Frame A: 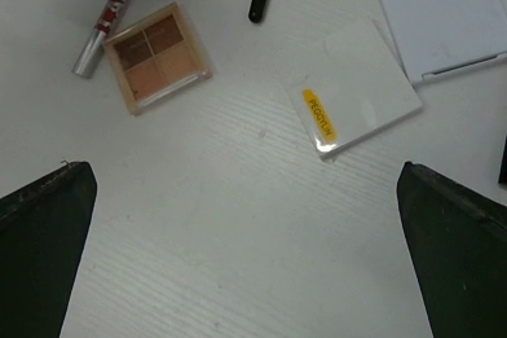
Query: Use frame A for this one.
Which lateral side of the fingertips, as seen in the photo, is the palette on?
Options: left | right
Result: left
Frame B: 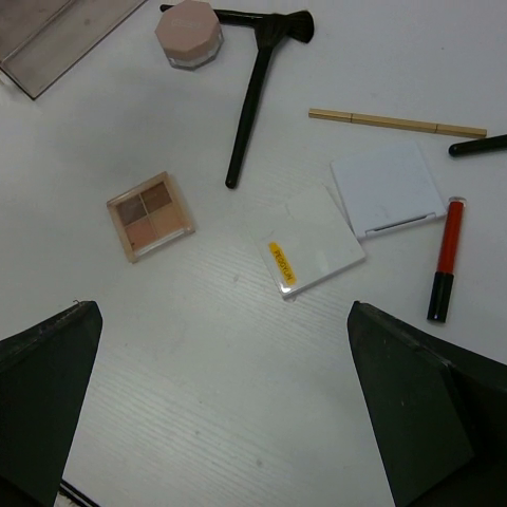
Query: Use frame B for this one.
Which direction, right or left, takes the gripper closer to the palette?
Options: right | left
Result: left
